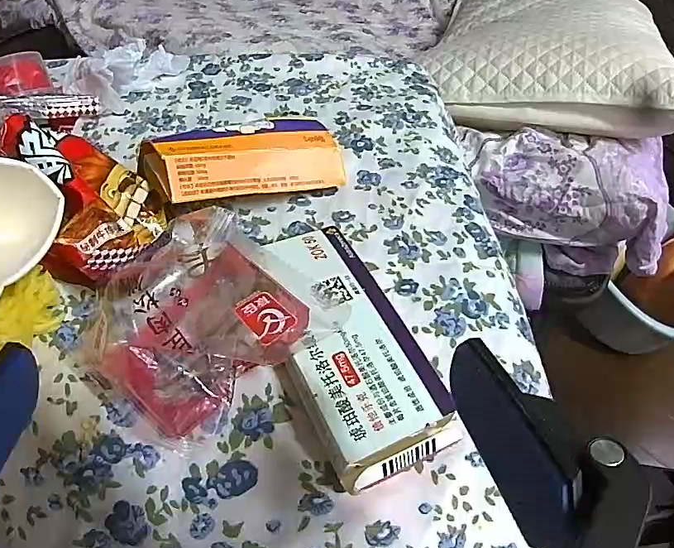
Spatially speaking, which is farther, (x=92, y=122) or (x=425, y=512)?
(x=92, y=122)

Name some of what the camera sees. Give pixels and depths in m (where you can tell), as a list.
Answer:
- white pillow [560,54]: 0.492 m
- white medicine box [370,368]: 0.181 m
- orange box [246,161]: 0.231 m
- clear red-printed bag [204,327]
- copper pan [667,277]: 0.737 m

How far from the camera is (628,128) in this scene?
473mm

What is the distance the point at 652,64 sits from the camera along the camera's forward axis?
0.447 m

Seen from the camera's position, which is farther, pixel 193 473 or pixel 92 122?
pixel 92 122

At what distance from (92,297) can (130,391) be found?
0.065 m

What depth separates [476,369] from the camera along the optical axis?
10.1cm

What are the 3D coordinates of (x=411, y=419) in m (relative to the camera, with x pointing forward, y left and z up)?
(0.170, -0.027, -0.050)

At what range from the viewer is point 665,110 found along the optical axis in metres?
0.424

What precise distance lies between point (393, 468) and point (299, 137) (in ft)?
0.557

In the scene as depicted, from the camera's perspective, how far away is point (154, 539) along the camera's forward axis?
0.148 meters

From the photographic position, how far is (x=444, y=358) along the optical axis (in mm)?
214

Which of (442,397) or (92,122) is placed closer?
(442,397)

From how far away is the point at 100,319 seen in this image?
16.5 centimetres

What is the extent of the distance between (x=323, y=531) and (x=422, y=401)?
0.183 ft

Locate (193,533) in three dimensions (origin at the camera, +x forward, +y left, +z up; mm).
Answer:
(152, 44, -89)

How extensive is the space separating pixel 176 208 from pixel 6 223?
0.287 feet

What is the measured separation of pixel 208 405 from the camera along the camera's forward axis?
168 millimetres
